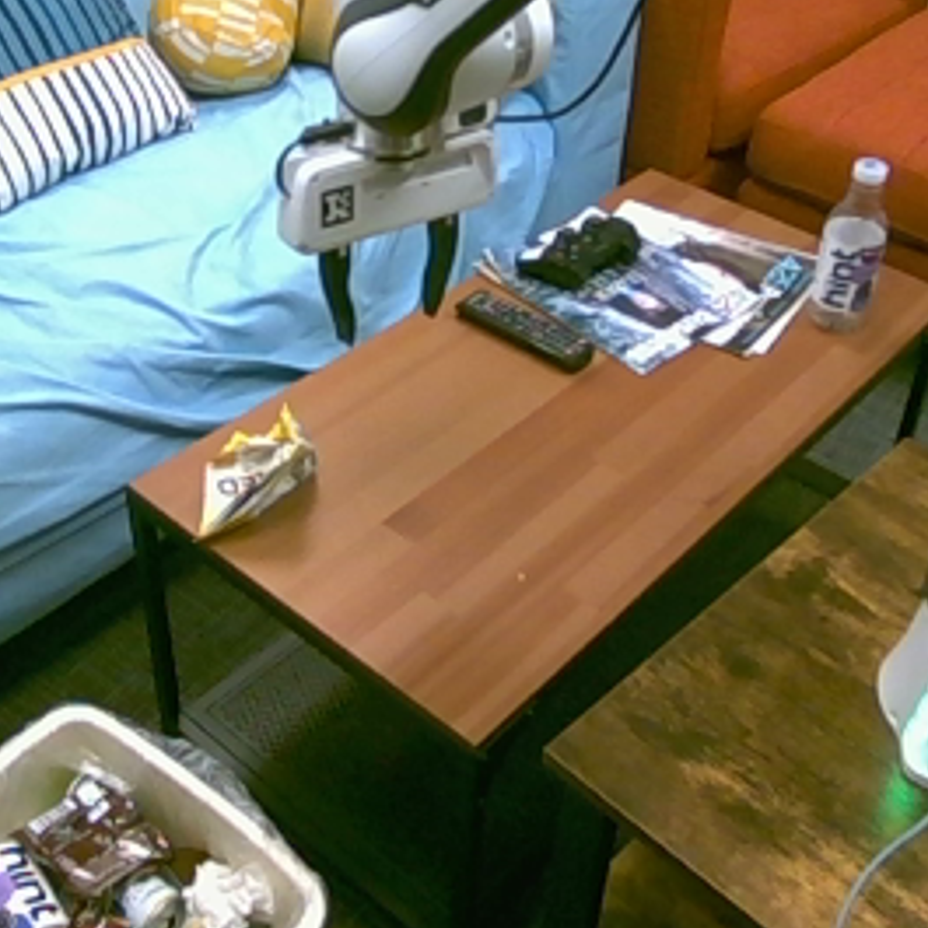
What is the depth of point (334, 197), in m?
1.095
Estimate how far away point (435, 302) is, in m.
1.208
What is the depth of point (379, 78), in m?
0.930
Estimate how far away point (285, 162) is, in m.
1.070
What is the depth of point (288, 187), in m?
1.080
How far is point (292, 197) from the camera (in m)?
1.079
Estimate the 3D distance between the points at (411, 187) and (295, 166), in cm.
10.7
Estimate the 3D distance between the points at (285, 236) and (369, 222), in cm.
7.1
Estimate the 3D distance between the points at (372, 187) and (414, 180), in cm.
4.0
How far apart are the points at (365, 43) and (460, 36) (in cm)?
7.0
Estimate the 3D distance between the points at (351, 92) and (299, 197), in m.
0.147
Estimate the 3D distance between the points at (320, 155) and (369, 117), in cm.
14.1
